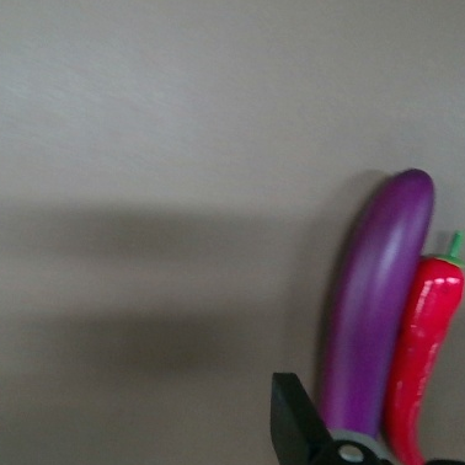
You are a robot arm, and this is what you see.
left or right of the jaws: the eggplant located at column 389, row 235 Answer: right
Project the fingertip-to-eggplant vector onto the approach axis: how long is it? Answer: 115 millimeters
